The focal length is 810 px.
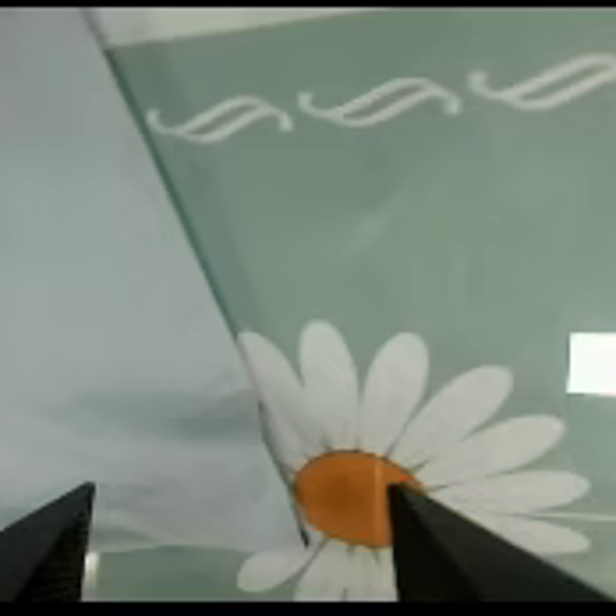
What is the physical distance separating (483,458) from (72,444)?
126mm

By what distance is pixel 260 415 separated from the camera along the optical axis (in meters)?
0.228

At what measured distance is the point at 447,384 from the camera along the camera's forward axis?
0.210 metres

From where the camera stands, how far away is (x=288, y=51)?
6.88 inches

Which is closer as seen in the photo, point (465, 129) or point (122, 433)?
point (465, 129)

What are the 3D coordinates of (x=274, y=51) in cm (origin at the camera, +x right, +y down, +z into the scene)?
(-0.7, -5.4, 17.5)

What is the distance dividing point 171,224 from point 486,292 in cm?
7.8

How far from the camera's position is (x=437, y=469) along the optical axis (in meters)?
0.224

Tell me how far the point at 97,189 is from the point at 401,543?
0.368 ft

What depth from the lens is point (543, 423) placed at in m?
0.210

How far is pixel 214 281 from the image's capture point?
20.8 cm

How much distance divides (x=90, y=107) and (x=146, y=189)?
23 mm

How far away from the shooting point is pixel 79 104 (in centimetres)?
18.9

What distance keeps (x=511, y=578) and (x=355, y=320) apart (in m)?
0.080

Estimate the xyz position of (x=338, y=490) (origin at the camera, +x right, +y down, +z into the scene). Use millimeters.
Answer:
(9, 53, 235)

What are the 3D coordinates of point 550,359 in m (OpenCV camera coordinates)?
(0.058, 0.012, 0.201)

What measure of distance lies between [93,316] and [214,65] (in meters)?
0.080

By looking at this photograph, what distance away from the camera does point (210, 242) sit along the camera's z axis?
7.95 inches

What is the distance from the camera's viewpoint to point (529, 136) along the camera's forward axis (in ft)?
0.576
